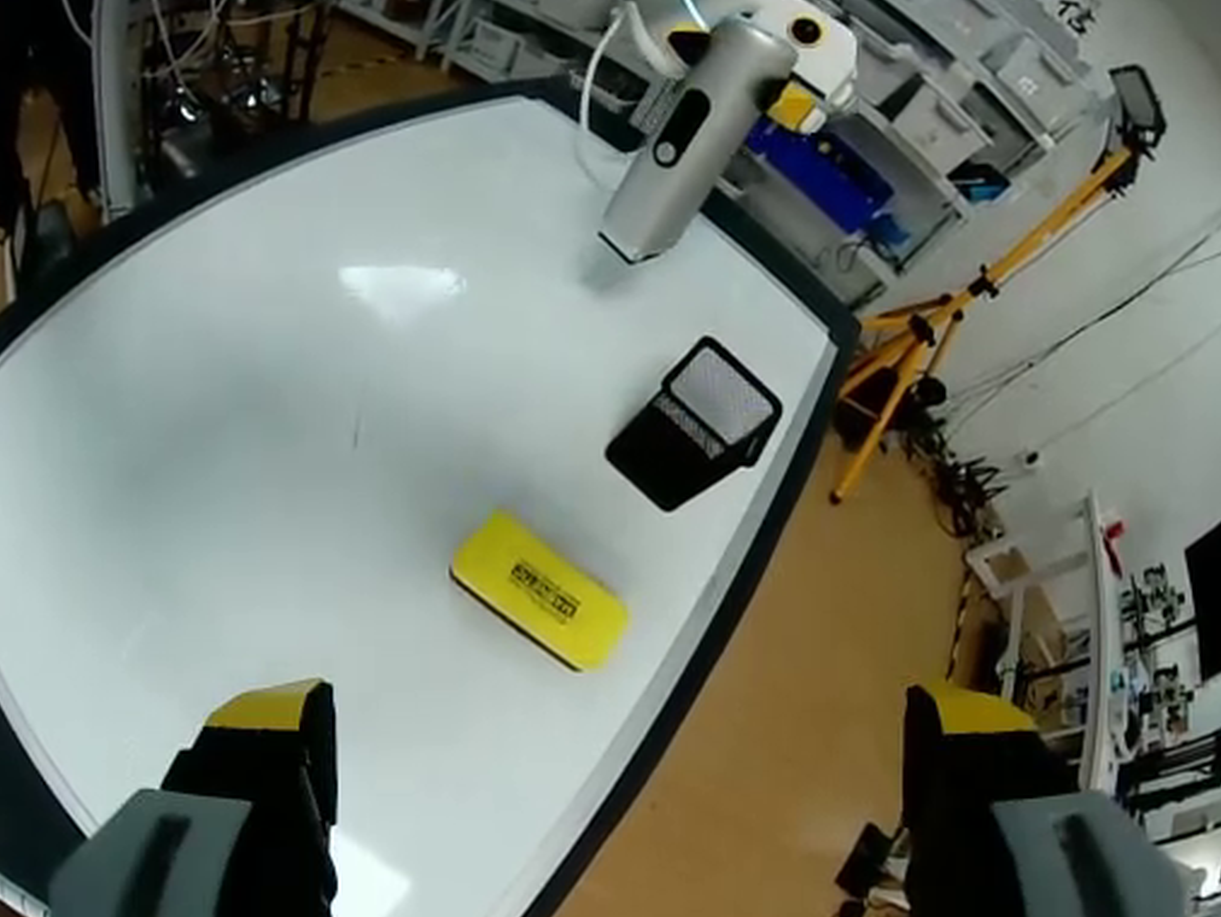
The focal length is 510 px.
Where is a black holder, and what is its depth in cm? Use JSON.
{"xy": [700, 430], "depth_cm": 31.7}
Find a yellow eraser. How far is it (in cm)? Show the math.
Location: (503, 563)
Edges: (470, 538), (611, 648)
Span in the image = sqrt((611 - 470)**2 + (648 - 538)**2) = 179 px
True span ~ 10.8 cm
Distance = focal length * true span / span in the image = 510 * 10.8 / 179 = 30.8 cm
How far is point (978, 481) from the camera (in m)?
2.29
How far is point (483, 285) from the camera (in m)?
0.41
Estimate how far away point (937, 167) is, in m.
1.15
